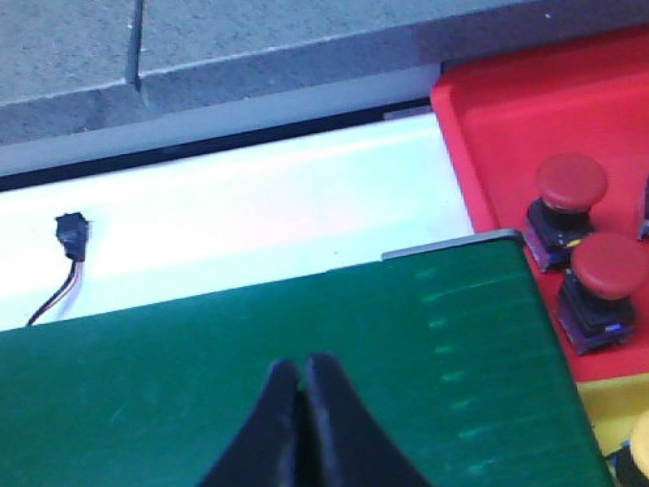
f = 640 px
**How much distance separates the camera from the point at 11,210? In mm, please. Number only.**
522

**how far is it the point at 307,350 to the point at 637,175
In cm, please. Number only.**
27.1

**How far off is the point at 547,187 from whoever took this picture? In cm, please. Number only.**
36.7

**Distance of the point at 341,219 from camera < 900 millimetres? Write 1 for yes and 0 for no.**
1

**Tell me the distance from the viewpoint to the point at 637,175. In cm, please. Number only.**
45.3

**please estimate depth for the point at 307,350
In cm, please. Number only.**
33.9

